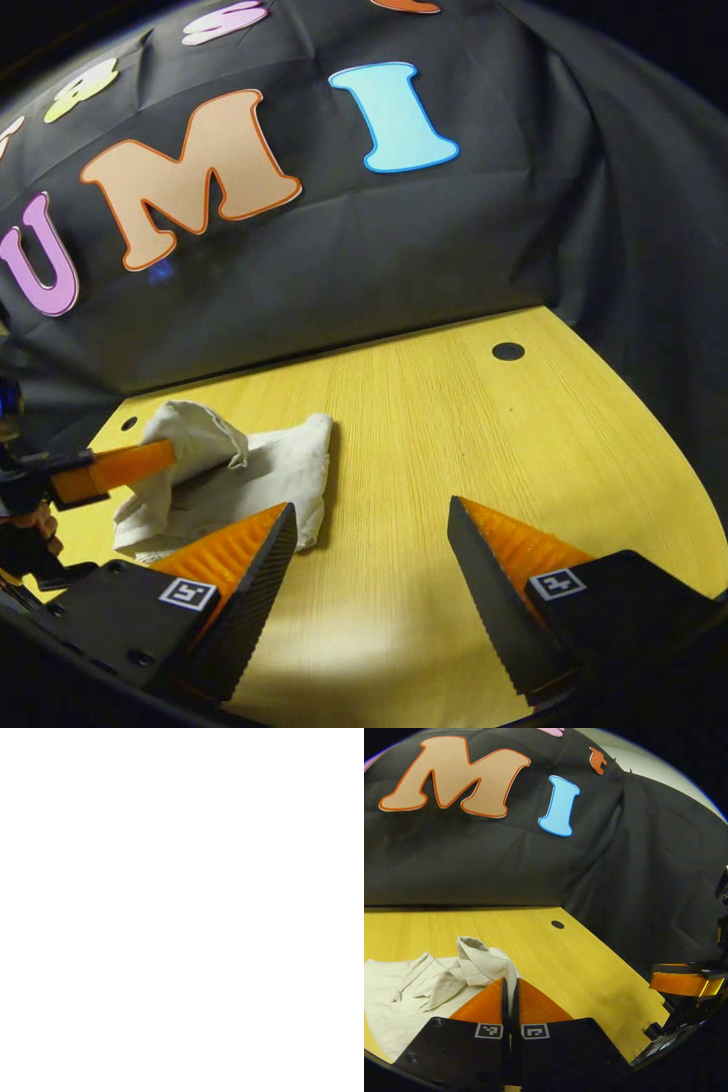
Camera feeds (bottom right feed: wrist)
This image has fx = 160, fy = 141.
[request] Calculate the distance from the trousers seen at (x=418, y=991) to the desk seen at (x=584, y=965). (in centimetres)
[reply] roughly 39.1 centimetres
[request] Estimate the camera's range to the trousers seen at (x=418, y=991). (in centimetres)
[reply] roughly 15.7 centimetres
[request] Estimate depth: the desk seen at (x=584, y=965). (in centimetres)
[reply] roughly 41.2 centimetres
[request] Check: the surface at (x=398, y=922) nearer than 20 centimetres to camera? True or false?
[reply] false
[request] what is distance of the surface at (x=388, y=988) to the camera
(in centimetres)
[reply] roughly 13.3 centimetres
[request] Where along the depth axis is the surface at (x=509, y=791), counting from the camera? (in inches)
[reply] roughly 12.3 inches
